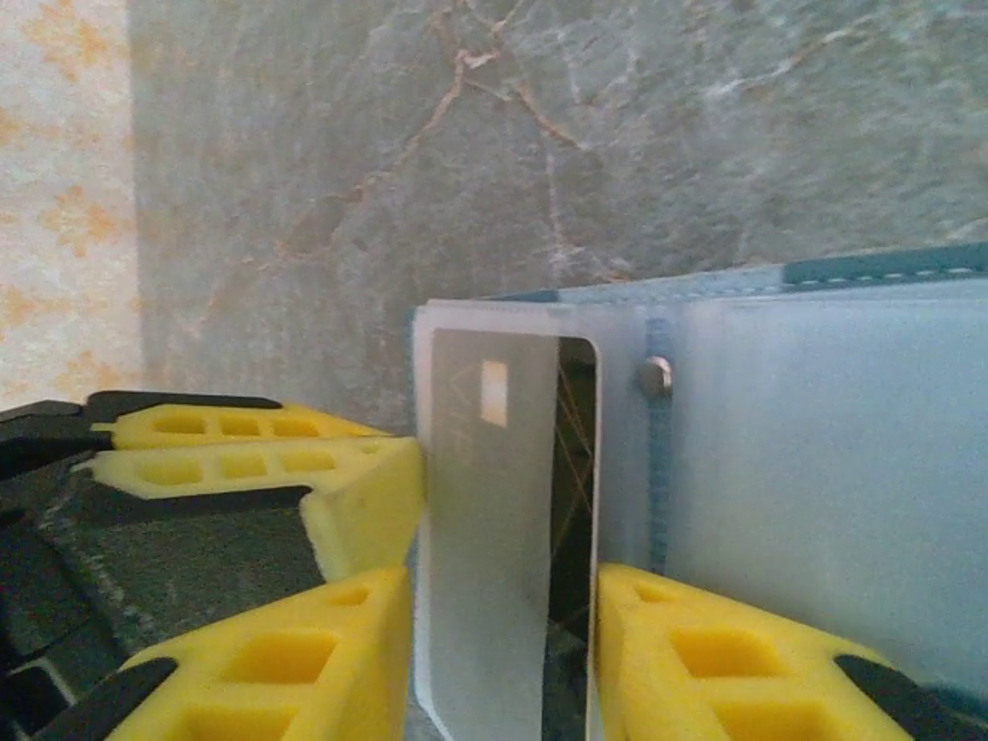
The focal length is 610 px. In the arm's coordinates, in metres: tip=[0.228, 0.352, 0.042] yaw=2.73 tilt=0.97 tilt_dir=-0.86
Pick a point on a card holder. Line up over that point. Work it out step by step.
Card holder: at (803, 463)
Where the gripper would land: (547, 576)
Error right in the picture ≈ 0.035 m
Error up in the picture ≈ 0.024 m
Picture right, in the arm's axes = (cos(yaw), sin(yaw)) = (cos(2.73), sin(2.73)) = (-0.916, 0.400)
Picture up, in the arm's axes = (-sin(yaw), cos(yaw)) = (-0.400, -0.916)
Move = error right · picture right + error up · picture up = 0.035 · (-0.916, 0.400) + 0.024 · (-0.400, -0.916) = (-0.042, -0.008) m
Target = tip + move = (0.228, 0.352) + (-0.042, -0.008) = (0.186, 0.344) m
Distance to move = √((-0.042)² + (-0.008)²) = 0.043 m
Lined up before the move (within 0.02 m)? 0.043 ≥ 0.02, so no
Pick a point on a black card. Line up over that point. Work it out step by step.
Black card: at (494, 525)
Where the gripper would land: (547, 576)
Error right in the picture ≈ -0.016 m
Error up in the picture ≈ 0.004 m
Picture right, in the arm's axes = (cos(yaw), sin(yaw)) = (cos(2.73), sin(2.73)) = (-0.916, 0.400)
Picture up, in the arm's axes = (-sin(yaw), cos(yaw)) = (-0.400, -0.916)
Move = error right · picture right + error up · picture up = -0.016 · (-0.916, 0.400) + 0.004 · (-0.400, -0.916) = (0.013, -0.010) m
Target = tip + move = (0.228, 0.352) + (0.013, -0.010) = (0.241, 0.342) m
Distance to move = √(0.013² + (-0.010)²) = 0.016 m
Lined up before the move (within 0.02 m)? 0.016 < 0.02, so yes
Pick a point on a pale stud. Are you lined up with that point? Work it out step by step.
Pale stud: at (658, 371)
Where the gripper would land: (547, 576)
Error right in the picture ≈ 0.016 m
Error up in the picture ≈ 0.034 m
Picture right, in the arm's axes = (cos(yaw), sin(yaw)) = (cos(2.73), sin(2.73)) = (-0.916, 0.400)
Picture up, in the arm's axes = (-sin(yaw), cos(yaw)) = (-0.400, -0.916)
Move = error right · picture right + error up · picture up = 0.016 · (-0.916, 0.400) + 0.034 · (-0.400, -0.916) = (-0.028, -0.025) m
Target = tip + move = (0.228, 0.352) + (-0.028, -0.025) = (0.200, 0.327) m
Distance to move = √((-0.028)² + (-0.025)²) = 0.038 m
Lined up (within 0.02 m)? 0.038 ≥ 0.02, so no
